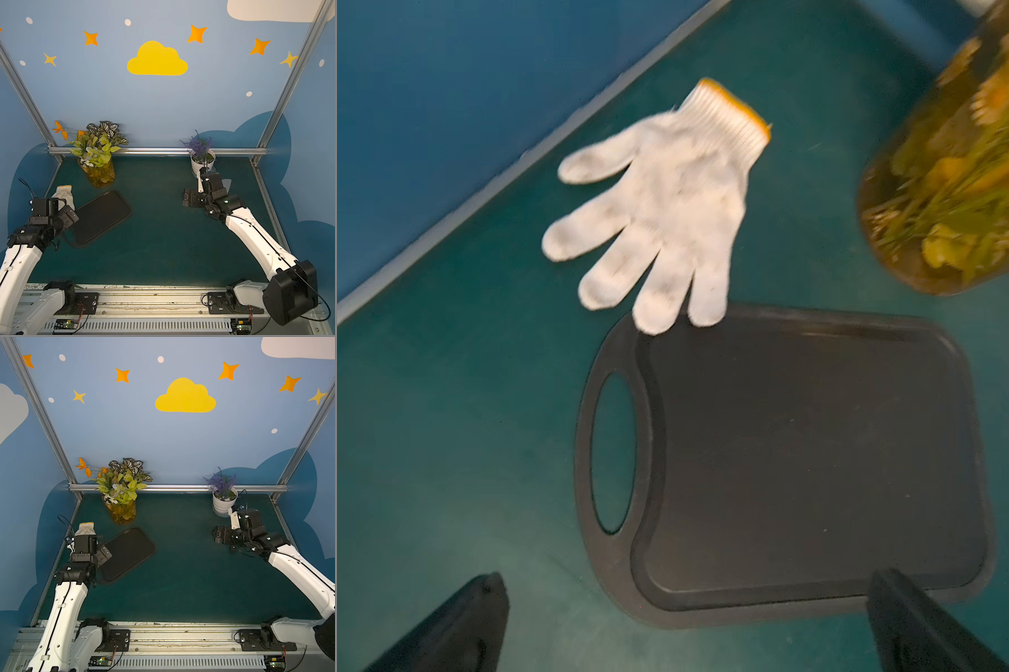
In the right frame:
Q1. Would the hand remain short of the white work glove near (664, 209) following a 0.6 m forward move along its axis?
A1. no

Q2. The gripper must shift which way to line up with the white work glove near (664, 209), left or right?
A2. left

